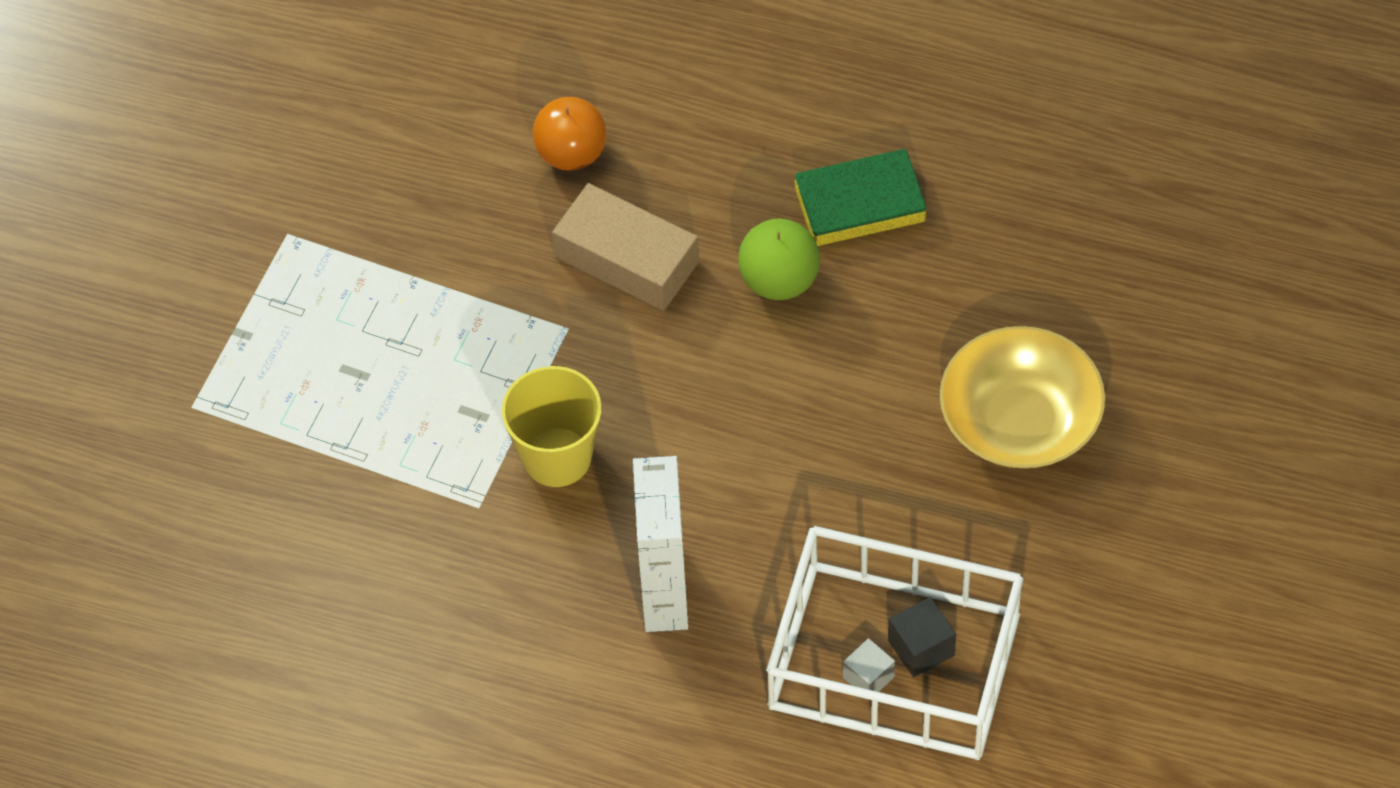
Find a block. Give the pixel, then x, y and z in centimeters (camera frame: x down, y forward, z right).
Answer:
[869,667], at (24.4, 338.1, 15.1)

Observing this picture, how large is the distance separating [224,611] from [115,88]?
0.606 m

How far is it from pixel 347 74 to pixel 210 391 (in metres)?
0.383

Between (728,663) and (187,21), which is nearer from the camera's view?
(728,663)

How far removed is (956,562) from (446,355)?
0.549m

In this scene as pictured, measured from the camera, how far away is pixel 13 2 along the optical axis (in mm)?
3830

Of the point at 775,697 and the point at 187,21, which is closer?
the point at 775,697

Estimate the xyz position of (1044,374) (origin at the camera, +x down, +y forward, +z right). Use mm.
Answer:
(-18, 3559, 323)

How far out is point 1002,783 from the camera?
3354 mm

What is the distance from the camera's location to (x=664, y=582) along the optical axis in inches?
132.36

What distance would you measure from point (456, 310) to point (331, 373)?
0.135 m

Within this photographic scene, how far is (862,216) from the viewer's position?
11.936 ft

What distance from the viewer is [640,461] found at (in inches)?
131.25

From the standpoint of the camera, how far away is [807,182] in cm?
366.0

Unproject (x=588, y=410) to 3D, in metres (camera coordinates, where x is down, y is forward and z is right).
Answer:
(0.015, 3.502, -0.103)

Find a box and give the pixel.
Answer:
[660, 543]

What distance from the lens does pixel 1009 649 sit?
3.414m

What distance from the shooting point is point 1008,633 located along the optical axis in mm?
3348
